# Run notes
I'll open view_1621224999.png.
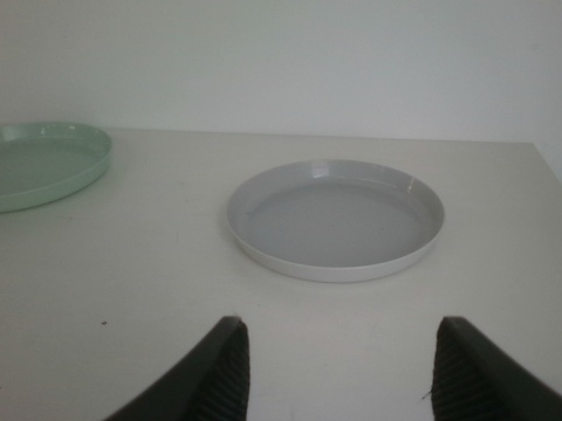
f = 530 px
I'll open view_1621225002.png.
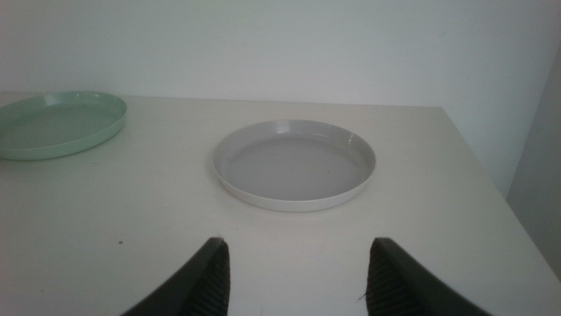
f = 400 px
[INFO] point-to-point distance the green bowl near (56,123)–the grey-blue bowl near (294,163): 36.1 centimeters.
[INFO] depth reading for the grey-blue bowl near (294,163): 47.1 centimeters.
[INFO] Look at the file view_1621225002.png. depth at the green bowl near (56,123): 57.8 centimeters.
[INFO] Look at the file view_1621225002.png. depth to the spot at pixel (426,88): 61.1 centimeters.
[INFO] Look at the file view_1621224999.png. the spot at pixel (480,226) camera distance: 45.2 centimeters.
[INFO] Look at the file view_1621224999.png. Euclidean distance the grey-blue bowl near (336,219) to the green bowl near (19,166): 35.8 centimeters.
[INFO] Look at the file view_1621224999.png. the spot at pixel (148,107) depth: 66.6 centimeters.
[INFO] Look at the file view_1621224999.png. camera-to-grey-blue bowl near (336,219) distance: 46.7 centimeters.
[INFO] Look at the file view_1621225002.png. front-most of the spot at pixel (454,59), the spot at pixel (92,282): The spot at pixel (92,282).
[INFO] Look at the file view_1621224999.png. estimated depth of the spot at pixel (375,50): 58.5 centimeters.
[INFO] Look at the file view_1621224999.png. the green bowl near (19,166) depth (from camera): 59.1 centimeters.
